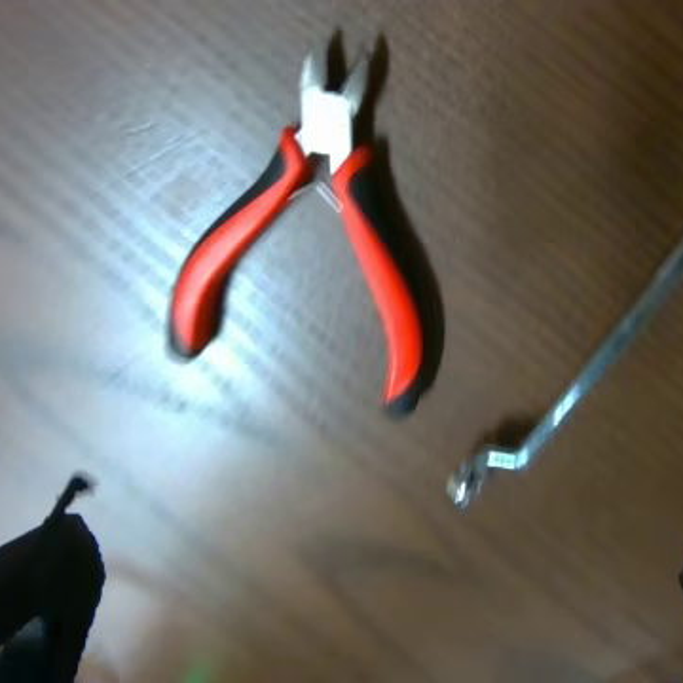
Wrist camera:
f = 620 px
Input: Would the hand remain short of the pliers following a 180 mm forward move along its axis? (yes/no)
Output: No
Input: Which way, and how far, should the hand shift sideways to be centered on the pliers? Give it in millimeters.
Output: Left 17 mm
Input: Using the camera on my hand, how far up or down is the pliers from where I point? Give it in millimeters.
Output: Up 51 mm
